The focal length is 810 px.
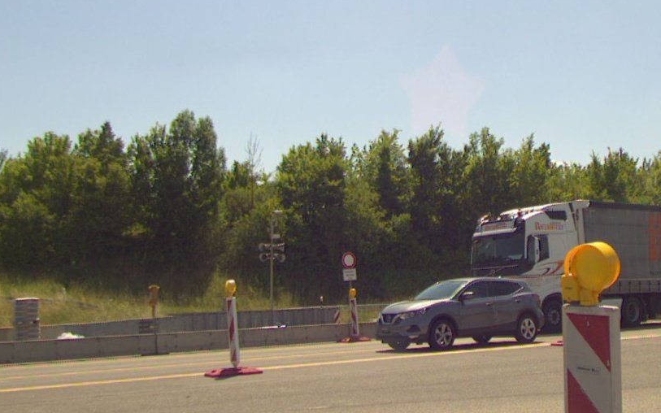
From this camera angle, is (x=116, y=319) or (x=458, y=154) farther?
(x=458, y=154)

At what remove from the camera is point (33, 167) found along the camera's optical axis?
51975 millimetres

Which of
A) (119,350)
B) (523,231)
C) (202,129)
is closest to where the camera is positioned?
(119,350)

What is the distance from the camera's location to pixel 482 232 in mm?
25153

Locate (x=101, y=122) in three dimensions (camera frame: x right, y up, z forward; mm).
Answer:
(-14720, 5202, 53235)

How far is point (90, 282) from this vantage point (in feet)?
154

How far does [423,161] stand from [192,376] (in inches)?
1761

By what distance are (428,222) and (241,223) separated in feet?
41.8

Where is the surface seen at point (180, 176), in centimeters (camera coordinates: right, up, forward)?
(-963, 186, 5305)

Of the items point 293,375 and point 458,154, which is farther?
point 458,154

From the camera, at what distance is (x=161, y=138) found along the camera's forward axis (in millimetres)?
51894

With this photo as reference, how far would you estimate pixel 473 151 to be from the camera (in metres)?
57.8

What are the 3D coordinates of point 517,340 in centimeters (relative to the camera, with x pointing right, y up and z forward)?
(461, -315, 1952)

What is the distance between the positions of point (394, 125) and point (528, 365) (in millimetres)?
47138

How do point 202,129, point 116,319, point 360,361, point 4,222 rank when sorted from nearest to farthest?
point 360,361, point 116,319, point 4,222, point 202,129

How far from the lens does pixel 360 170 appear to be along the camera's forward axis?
188 ft

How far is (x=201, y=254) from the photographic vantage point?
2050 inches

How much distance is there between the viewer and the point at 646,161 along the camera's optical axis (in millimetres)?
71836

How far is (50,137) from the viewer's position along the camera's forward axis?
173 feet

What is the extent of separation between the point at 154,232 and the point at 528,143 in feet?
89.9

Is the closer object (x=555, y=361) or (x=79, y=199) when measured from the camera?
(x=555, y=361)

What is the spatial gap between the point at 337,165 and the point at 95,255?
16.5 meters

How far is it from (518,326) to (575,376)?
8063 mm
